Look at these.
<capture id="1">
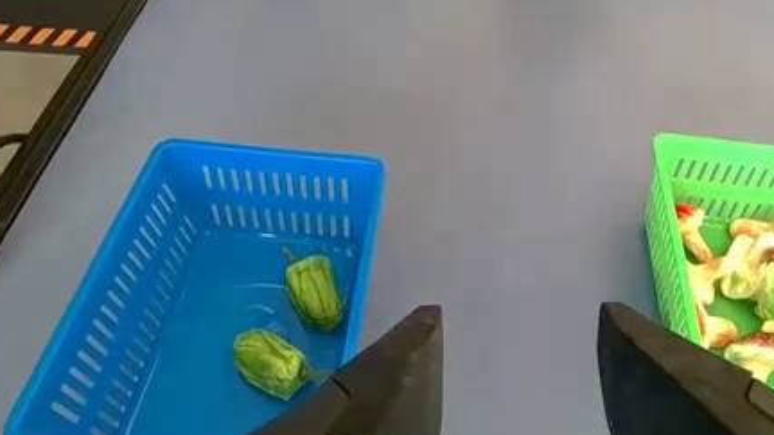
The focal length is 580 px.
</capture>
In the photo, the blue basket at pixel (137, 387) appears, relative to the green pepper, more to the left.
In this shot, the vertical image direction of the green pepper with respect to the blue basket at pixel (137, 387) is up.
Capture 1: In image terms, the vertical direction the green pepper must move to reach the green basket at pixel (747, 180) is up.
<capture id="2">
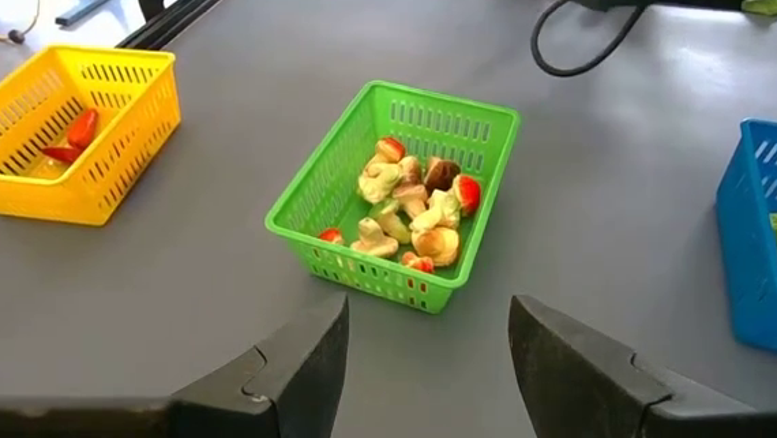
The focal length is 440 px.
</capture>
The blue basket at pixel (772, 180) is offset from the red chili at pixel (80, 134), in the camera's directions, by 52 cm right, 5 cm down and 6 cm back.
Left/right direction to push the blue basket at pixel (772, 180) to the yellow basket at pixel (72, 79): left.
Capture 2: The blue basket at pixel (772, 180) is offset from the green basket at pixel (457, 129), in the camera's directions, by 22 cm right, 4 cm down and 1 cm back.
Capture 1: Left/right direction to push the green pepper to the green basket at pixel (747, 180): right.
